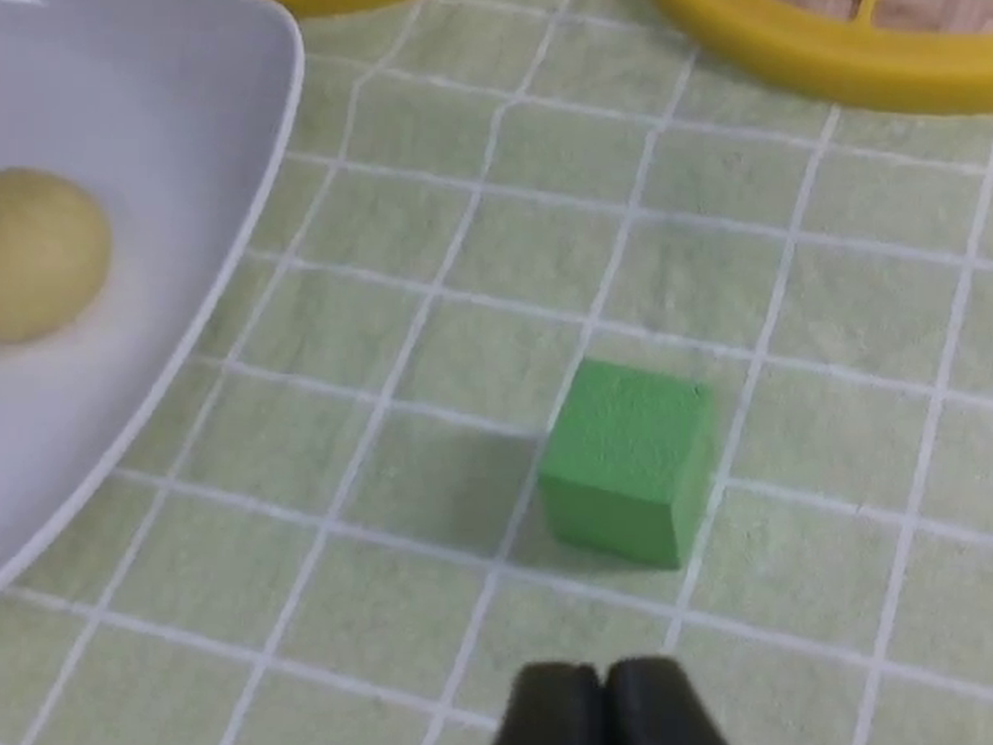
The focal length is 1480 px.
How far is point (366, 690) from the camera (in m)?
0.370
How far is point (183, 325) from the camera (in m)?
0.429
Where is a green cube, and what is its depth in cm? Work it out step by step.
Location: (631, 440)
Opposite edges: (605, 553), (650, 374)
Size in pixels = sqrt((650 - 605)^2 + (553 - 374)^2) = 185 px
Actual size: about 4.7 cm
Distance from the camera = focal length * actual size / size in pixels = 1480 * 4.7 / 185 = 37.6 cm
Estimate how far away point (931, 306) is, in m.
0.413
